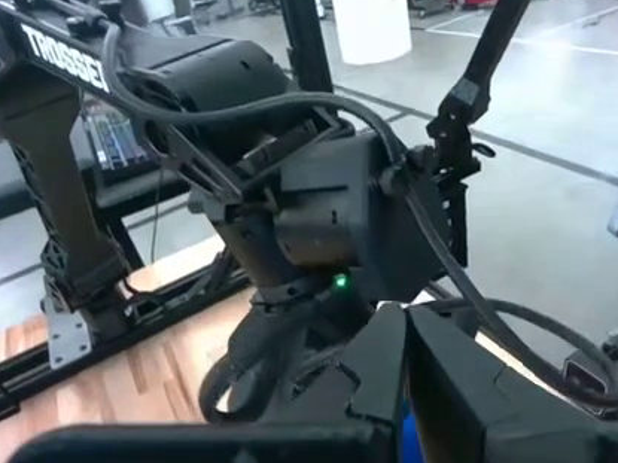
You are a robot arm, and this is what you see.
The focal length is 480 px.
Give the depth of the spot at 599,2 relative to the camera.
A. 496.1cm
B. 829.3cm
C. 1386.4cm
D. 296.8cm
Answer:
A. 496.1cm
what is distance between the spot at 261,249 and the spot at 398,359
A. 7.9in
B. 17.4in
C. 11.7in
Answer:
A. 7.9in
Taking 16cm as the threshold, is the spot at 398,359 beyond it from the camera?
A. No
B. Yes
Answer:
A. No
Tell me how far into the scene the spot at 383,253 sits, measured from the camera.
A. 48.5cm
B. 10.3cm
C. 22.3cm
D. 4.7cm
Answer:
C. 22.3cm
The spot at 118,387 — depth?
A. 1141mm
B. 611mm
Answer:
B. 611mm
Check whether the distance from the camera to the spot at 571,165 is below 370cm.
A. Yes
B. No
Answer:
A. Yes
